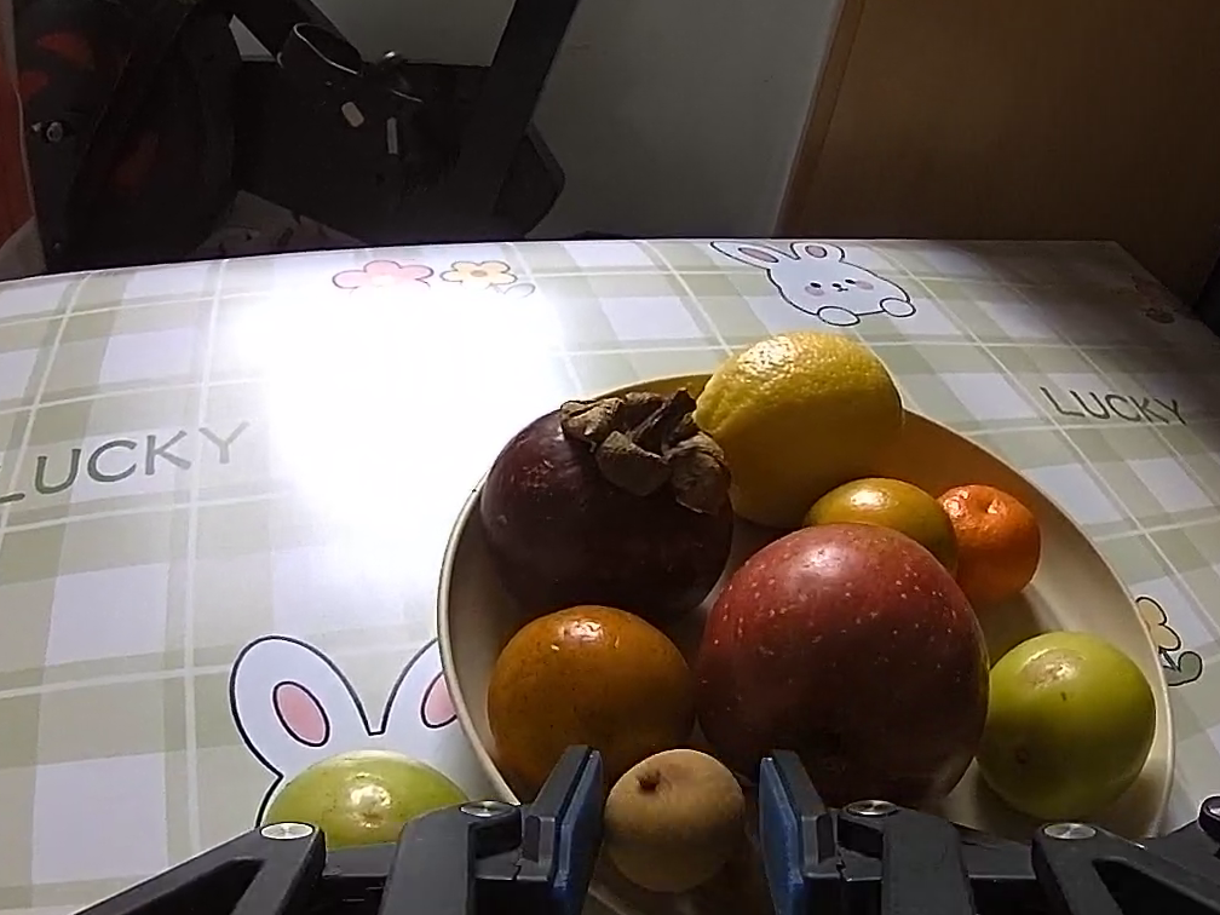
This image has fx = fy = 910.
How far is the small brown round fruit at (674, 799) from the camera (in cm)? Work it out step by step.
Actual size ≈ 2.4 cm
Edge pixels: (674, 749), (674, 892)
Apparent size = 892 - 749 = 143 px
Distance from the camera = focal length × actual size / apparent size = 910 × 2.4 / 143 = 15.3 cm
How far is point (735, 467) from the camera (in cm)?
24.4
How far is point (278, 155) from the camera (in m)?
0.92
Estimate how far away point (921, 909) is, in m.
0.08
